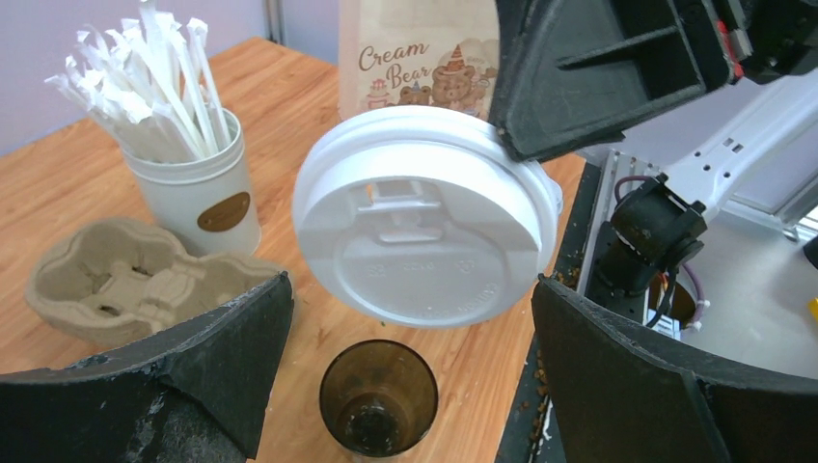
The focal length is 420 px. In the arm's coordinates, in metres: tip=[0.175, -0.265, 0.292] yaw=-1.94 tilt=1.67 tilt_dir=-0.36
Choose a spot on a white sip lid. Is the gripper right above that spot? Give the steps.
White sip lid: at (424, 216)
Where the gripper would land: (412, 284)
Offset right in the image ≈ 0.000 m
Offset up in the image ≈ -0.005 m (as if seen from straight overhead; perspective puts the point's pixel above the landing spot)
Image right, in the arm's axes = (cos(yaw), sin(yaw)) = (cos(-1.94), sin(-1.94)) = (-0.361, -0.933)
Image up, in the arm's axes = (-sin(yaw), cos(yaw)) = (0.933, -0.361)
Move = offset right × image right + offset up × image up = 0.000 × (-0.361, -0.933) + (-0.005) × (0.933, -0.361) = (-0.005, 0.002) m
Goal = tip + move = (0.175, -0.265) + (-0.005, 0.002) = (0.170, -0.263) m
Length of the move = √((-0.005)² + 0.002²) = 0.005 m
Lined up (within 0.02 m)? 0.005 < 0.02, so yes
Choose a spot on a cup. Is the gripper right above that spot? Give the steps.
Cup: at (379, 386)
Where the gripper would land: (412, 284)
Offset right in the image ≈ -0.005 m
Offset up in the image ≈ 0.079 m (as if seen from straight overhead; perspective puts the point's pixel below the landing spot)
Image right, in the arm's axes = (cos(yaw), sin(yaw)) = (cos(-1.94), sin(-1.94)) = (-0.361, -0.933)
Image up, in the arm's axes = (-sin(yaw), cos(yaw)) = (0.933, -0.361)
Move = offset right × image right + offset up × image up = -0.005 × (-0.361, -0.933) + 0.079 × (0.933, -0.361) = (0.076, -0.024) m
Goal = tip + move = (0.175, -0.265) + (0.076, -0.024) = (0.251, -0.289) m
Length of the move = √(0.076² + (-0.024)²) = 0.080 m
Lined up (within 0.02 m)? 0.080 ≥ 0.02, so no
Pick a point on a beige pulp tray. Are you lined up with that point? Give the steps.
Beige pulp tray: at (121, 285)
Where the gripper would land: (412, 284)
Offset right in the image ≈ -0.256 m
Offset up in the image ≈ 0.148 m
Image right, in the arm's axes = (cos(yaw), sin(yaw)) = (cos(-1.94), sin(-1.94)) = (-0.361, -0.933)
Image up, in the arm's axes = (-sin(yaw), cos(yaw)) = (0.933, -0.361)
Move = offset right × image right + offset up × image up = -0.256 × (-0.361, -0.933) + 0.148 × (0.933, -0.361) = (0.231, 0.185) m
Goal = tip + move = (0.175, -0.265) + (0.231, 0.185) = (0.406, -0.080) m
Length of the move = √(0.231² + 0.185²) = 0.296 m
Lined up (within 0.02 m)? 0.296 ≥ 0.02, so no
